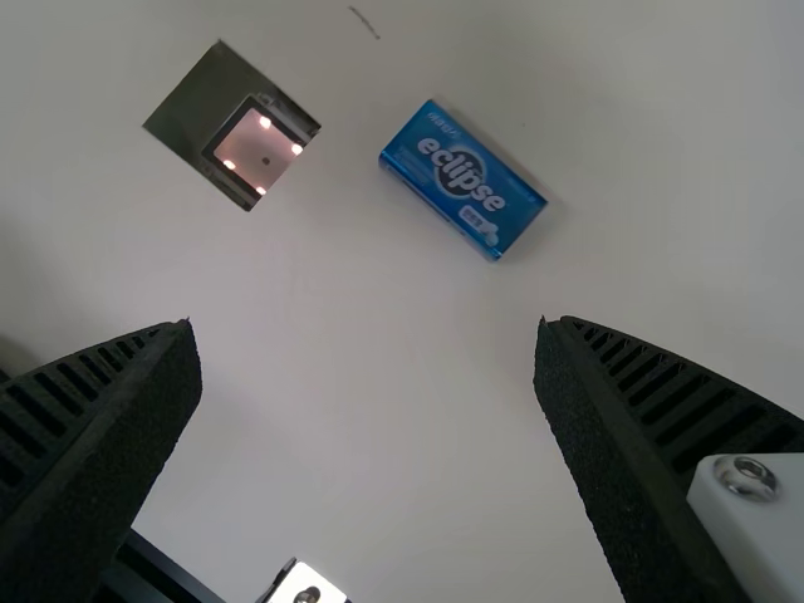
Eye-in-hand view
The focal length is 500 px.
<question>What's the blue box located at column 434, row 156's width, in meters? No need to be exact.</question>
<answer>0.04</answer>
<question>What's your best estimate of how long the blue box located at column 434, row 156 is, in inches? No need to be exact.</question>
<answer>3</answer>
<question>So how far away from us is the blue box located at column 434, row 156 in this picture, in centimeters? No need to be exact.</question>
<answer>24</answer>
